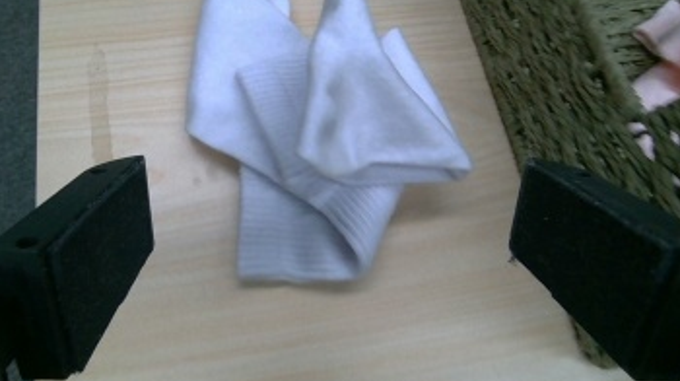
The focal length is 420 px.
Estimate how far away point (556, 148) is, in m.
0.192
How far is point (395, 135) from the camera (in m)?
0.176
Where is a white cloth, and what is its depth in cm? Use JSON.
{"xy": [319, 109], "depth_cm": 17.5}
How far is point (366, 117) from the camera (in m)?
0.175
